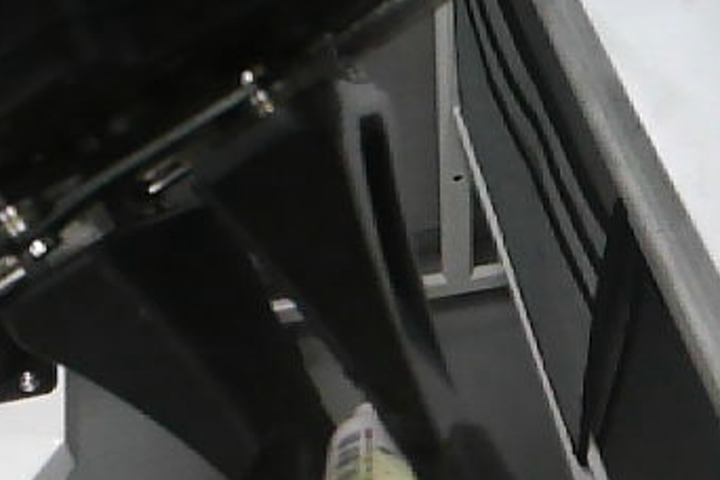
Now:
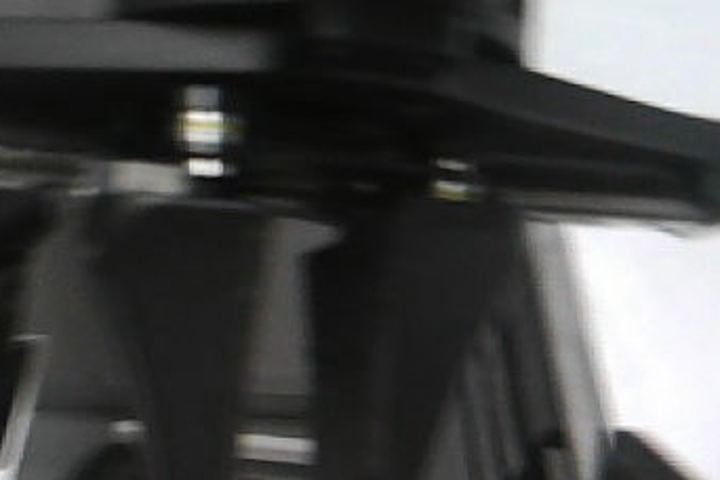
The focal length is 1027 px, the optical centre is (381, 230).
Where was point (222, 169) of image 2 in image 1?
moved
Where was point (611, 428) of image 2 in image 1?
[663, 173]
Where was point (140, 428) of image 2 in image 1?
moved
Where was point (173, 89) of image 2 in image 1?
moved
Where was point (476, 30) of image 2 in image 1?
moved
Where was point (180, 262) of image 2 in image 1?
moved
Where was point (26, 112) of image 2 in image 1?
moved
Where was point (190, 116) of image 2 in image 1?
moved
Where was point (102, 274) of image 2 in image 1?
moved
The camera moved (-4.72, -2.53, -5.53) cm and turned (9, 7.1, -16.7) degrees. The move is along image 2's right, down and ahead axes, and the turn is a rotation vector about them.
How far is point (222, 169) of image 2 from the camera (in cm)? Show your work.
In image 1: it moved, so can't triangulate
Estimated depth ≈ 13.6 cm
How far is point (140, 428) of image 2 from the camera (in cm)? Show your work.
In image 1: it moved, so can't triangulate
Estimated depth ≈ 13.4 cm
